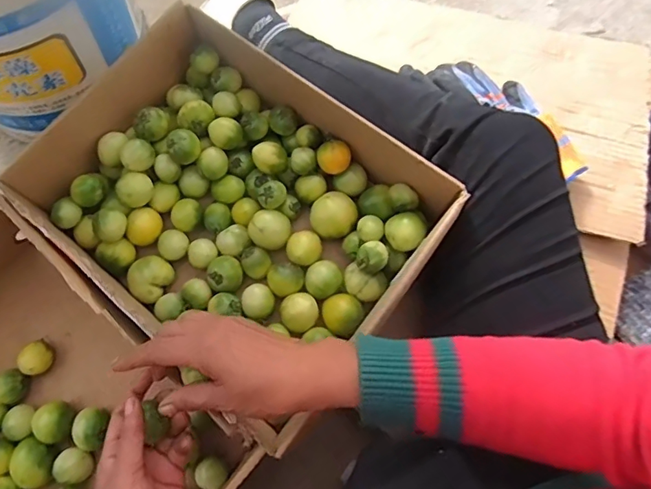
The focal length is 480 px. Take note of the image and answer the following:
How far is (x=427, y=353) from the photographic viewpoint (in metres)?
0.333

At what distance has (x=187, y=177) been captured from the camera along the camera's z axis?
1.679 feet

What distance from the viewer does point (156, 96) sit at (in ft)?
1.729

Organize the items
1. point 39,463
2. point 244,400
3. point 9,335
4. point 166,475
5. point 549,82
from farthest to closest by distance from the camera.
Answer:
point 549,82, point 9,335, point 39,463, point 166,475, point 244,400

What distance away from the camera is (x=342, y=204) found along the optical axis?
1.622 feet

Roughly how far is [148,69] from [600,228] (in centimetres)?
52.2

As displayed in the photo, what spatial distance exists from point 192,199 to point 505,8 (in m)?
0.629

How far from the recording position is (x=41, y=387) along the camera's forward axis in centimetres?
48.4

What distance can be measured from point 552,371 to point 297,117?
33.7cm

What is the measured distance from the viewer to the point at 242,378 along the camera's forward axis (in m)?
0.328

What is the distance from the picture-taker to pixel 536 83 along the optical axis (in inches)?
24.48

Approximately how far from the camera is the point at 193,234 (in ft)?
1.683

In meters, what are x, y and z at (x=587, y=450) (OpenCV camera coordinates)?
(0.150, 0.118, 0.315)

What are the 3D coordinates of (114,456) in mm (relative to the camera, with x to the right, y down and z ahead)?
(-159, 157, 364)

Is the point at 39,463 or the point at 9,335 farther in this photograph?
the point at 9,335

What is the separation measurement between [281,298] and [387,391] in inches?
7.85

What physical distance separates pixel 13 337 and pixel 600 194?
0.657 m

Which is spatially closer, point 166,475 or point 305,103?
point 166,475

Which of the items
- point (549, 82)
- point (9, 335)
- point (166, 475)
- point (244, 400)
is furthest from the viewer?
point (549, 82)

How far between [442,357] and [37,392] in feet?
1.328

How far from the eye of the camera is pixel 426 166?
17.05 inches

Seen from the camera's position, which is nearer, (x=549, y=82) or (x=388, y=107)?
(x=388, y=107)

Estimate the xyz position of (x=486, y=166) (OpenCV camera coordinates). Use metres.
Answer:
(0.144, -0.072, 0.451)
